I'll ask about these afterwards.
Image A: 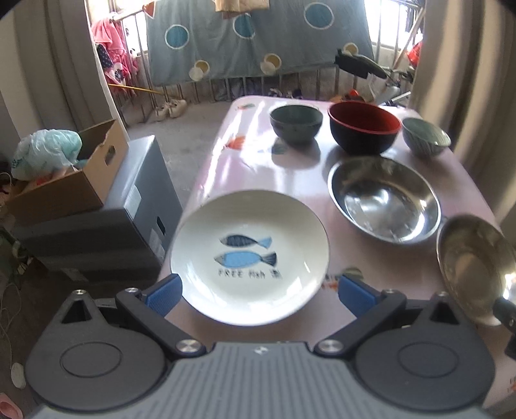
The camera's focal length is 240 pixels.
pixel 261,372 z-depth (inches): 2.0
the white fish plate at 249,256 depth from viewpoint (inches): 12.2
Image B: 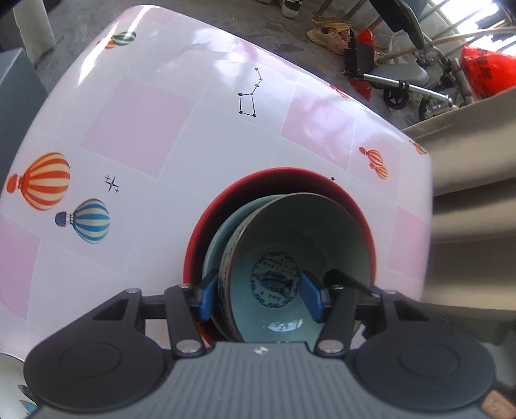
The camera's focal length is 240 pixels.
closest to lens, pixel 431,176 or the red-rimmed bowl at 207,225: red-rimmed bowl at 207,225
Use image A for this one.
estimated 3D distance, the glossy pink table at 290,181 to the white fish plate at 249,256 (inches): 6.5
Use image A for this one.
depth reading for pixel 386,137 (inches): 14.5
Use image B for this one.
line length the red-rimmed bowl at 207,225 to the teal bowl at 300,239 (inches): 2.8
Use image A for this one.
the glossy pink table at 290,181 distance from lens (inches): 16.1
